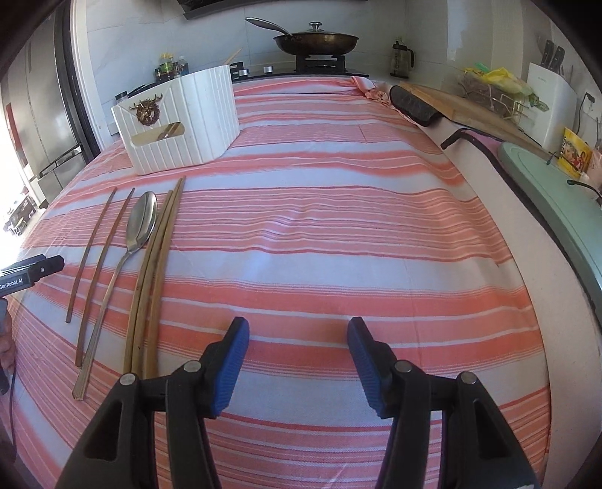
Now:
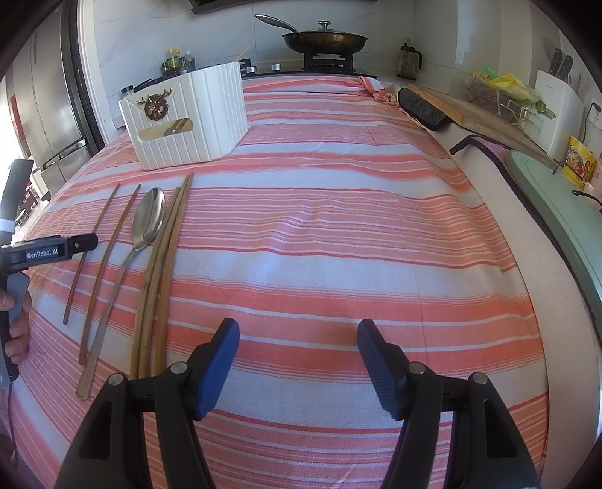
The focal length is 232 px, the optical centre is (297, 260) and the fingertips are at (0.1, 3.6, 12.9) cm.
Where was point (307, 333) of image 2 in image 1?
[298, 331]
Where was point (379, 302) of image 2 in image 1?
[370, 298]
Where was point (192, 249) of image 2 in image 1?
[184, 251]
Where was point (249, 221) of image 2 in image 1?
[239, 221]
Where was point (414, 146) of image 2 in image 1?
[405, 143]
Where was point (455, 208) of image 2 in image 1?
[447, 202]
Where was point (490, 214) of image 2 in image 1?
[484, 206]
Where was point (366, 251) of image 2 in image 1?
[356, 247]
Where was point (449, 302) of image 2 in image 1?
[442, 297]
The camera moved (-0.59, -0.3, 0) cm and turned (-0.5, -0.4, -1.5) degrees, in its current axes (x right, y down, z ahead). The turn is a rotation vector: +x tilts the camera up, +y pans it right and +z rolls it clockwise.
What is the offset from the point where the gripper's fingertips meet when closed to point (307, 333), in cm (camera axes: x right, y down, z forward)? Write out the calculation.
In image 1: (298, 331)
Lens distortion: too large to triangulate
Depth ≈ 12.5 cm
Right of the camera ≈ 0.6 cm
Down from the camera ≈ 4.1 cm
From the fingertips = (right, down, depth) − fingertips = (0.6, 4.1, 12.5) − (0.1, 3.6, 12.9) = (0.5, 0.5, -0.4) cm
Between the fingers? yes
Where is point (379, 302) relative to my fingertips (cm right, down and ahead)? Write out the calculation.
In image 1: (370, 298)
Lens distortion: small
Without the rotation = (370, 298) rotated by (0.5, 0.4, 1.5) degrees = (371, 298)
Shift in x = 371 − 379 = -8 px, too small to triangulate
Depth ≈ 13.3 cm
Right of the camera ≈ 5.0 cm
Down from the camera ≈ 2.6 cm
From the fingertips = (right, down, depth) − fingertips = (5.0, 2.6, 13.3) − (0.1, 3.6, 12.9) = (4.9, -1.0, 0.4) cm
Between the fingers? maybe
